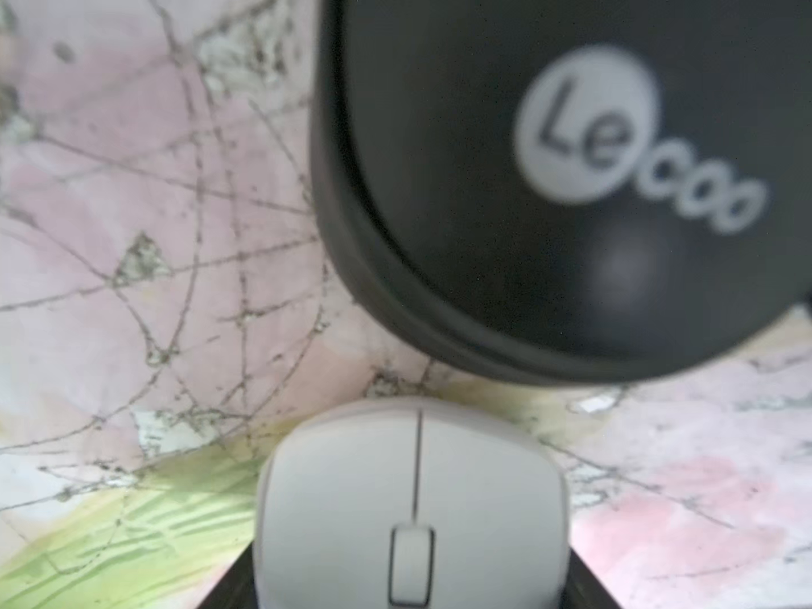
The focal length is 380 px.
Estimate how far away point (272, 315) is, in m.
0.072
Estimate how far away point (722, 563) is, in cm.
10.7
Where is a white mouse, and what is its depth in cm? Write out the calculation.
Location: (409, 553)
Endpoints: (255, 540), (567, 540)
Span in pixels = 567 - 255 = 312 px
True span: about 5.3 cm
Depth = focal length * true span / span in pixels = 380 * 5.3 / 312 = 6.5 cm
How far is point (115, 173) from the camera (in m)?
0.061
